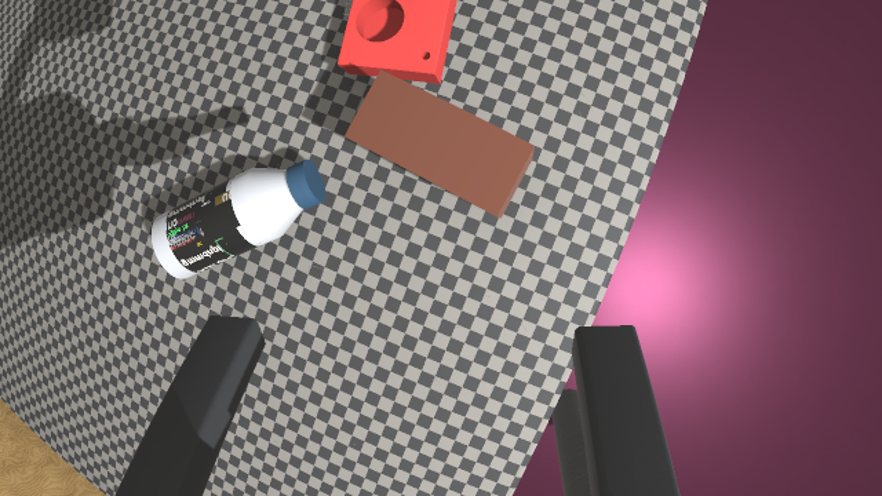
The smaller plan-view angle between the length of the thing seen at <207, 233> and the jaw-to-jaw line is 21°.
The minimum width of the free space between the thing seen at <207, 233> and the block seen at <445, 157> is 4 cm.
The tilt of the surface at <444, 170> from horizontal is 0°.
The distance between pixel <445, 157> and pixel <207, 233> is 16 cm.
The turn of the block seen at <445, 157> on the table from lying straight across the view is 28°.
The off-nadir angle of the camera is 9°.
